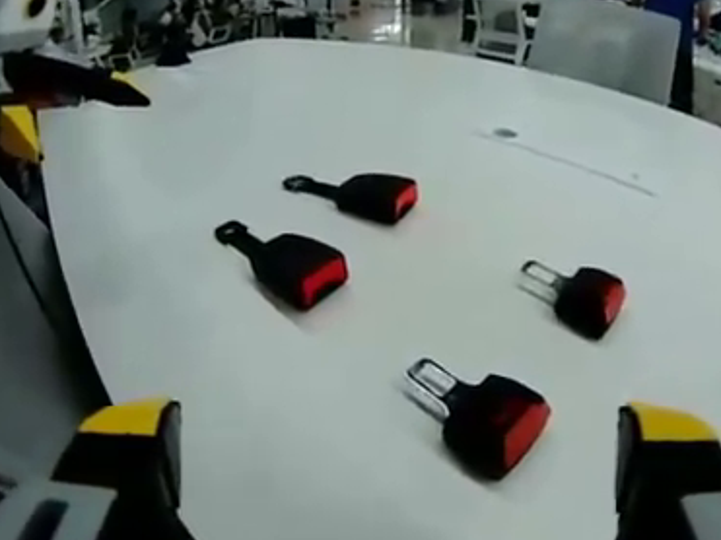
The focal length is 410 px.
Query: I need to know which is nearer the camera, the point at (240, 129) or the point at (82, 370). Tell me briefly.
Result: The point at (82, 370) is closer.
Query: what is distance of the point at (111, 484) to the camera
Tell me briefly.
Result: Maybe 7.0 centimeters.
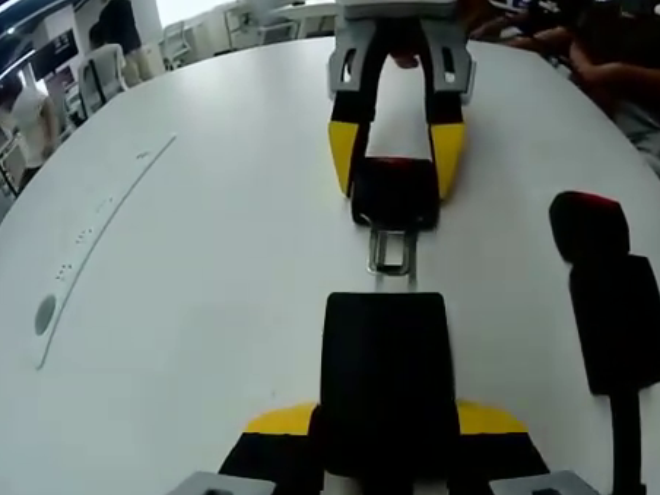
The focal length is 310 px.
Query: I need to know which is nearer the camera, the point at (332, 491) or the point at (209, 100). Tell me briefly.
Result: The point at (332, 491) is closer.
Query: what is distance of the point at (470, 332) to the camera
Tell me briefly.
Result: Maybe 13.5 centimeters.
